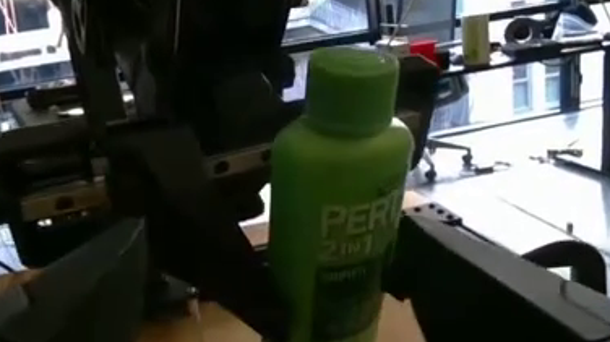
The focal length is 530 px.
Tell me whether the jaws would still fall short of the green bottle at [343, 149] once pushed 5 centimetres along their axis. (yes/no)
no
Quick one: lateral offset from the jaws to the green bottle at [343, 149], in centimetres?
1.6 centimetres to the right
